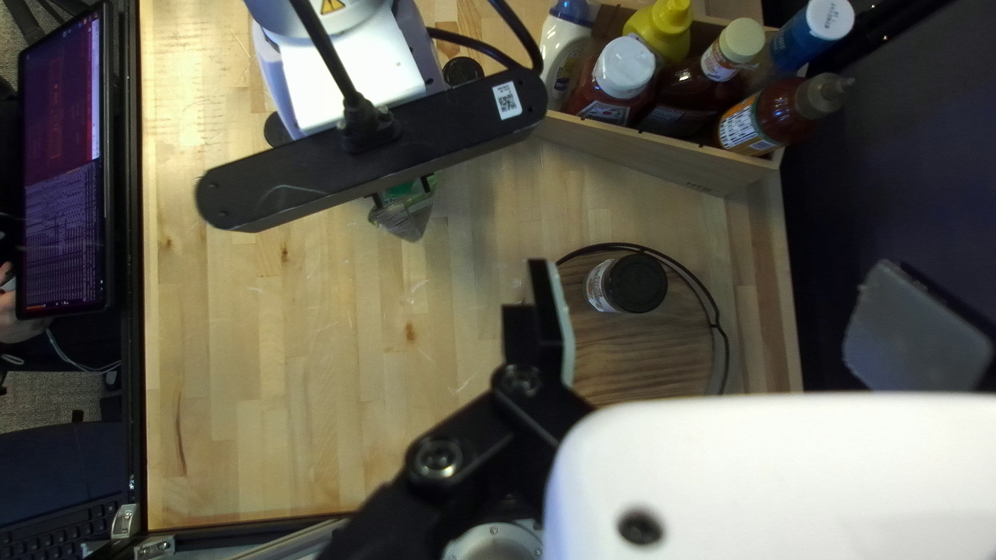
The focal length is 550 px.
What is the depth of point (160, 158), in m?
0.644
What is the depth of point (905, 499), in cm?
6.6
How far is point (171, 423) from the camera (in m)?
0.619
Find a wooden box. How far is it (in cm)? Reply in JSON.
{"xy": [690, 164], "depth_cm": 58.9}
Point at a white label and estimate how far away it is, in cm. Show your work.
Pixel: (599, 111)
Opposite edges: (583, 108), (628, 117)
Size in the image = sqrt((628 - 583)^2 + (117 - 108)^2) = 46 px
Physical size ≈ 4.8 cm
Depth = focal length * physical size / size in the image = 550 * 4.8 / 46 = 57.4 cm
